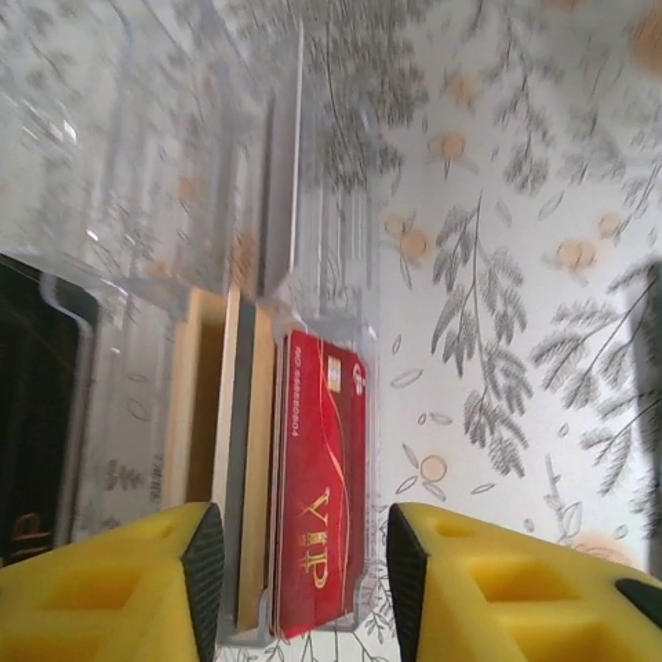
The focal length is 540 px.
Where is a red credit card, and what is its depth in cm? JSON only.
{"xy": [326, 469], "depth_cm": 16.9}
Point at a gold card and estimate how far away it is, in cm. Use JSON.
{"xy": [204, 400], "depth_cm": 15.0}
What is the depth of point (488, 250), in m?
0.216
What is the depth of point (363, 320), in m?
0.217
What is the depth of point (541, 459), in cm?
19.3
